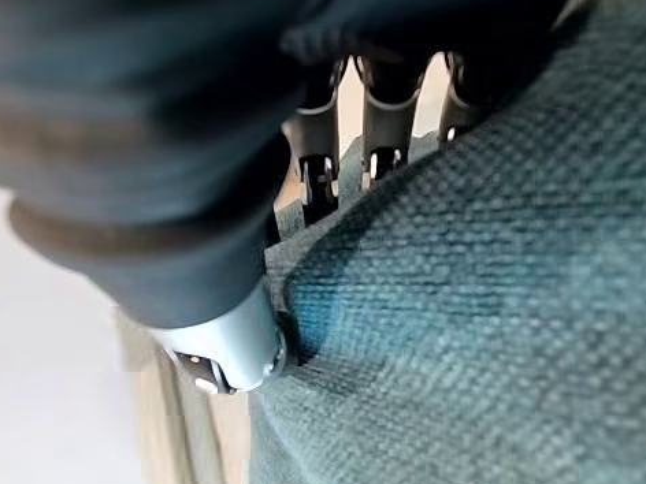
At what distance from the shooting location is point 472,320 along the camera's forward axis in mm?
74

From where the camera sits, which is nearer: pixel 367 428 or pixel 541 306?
pixel 541 306

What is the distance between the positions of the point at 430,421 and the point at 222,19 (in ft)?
0.23

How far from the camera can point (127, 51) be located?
0.150ft

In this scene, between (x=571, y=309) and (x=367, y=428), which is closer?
(x=571, y=309)

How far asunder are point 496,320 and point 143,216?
0.06 meters

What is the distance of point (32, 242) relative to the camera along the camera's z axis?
63mm

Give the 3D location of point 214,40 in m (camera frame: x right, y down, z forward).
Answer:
(-0.012, -0.023, 0.051)

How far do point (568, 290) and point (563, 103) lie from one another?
0.089 feet

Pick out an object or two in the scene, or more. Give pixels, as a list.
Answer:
- teal weave (534,346)

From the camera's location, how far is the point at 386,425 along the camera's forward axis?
0.279 feet

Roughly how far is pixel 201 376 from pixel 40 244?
41mm

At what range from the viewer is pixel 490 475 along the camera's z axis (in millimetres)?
70

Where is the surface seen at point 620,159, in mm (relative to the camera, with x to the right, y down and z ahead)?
(39, -11, 61)

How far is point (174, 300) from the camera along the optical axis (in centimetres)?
6.9

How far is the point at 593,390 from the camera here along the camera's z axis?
0.06m

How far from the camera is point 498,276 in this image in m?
0.07

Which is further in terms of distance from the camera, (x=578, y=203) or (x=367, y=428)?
(x=367, y=428)
